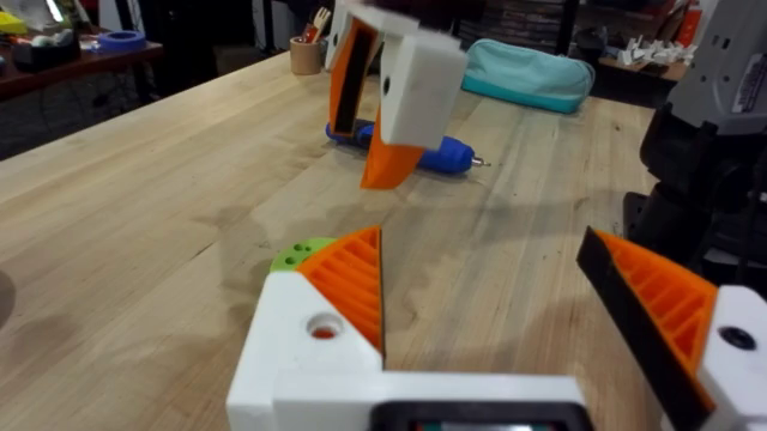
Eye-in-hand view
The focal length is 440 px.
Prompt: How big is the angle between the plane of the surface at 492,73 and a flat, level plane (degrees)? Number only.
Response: 59

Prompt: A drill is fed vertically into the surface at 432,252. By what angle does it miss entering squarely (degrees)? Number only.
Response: 0

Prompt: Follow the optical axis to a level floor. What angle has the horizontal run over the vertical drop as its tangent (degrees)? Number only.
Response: 55

